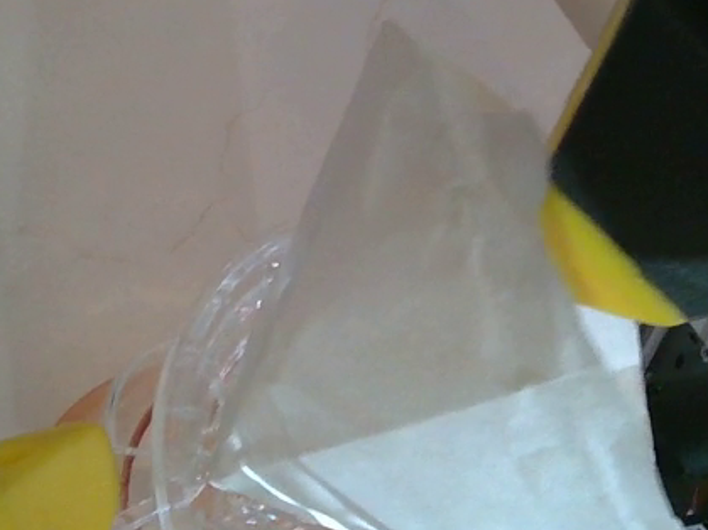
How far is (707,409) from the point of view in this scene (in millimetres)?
402

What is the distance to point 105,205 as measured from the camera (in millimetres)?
307

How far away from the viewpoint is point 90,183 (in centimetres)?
30.7

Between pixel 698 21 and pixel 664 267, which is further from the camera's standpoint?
pixel 664 267

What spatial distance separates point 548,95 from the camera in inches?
21.42

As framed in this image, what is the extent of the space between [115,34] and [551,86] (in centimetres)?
36.4

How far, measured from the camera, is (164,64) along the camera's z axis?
350 mm

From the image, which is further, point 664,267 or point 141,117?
point 141,117

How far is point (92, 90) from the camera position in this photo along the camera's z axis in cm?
32.4

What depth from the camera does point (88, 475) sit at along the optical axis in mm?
94

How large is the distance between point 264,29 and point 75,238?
178 millimetres

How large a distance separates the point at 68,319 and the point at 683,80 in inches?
10.15

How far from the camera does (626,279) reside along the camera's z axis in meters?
0.108

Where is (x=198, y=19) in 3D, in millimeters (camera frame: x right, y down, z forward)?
(-88, -139, 374)

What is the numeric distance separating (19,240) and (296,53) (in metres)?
0.198

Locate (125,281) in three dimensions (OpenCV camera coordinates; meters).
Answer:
(-0.099, 0.006, 0.300)
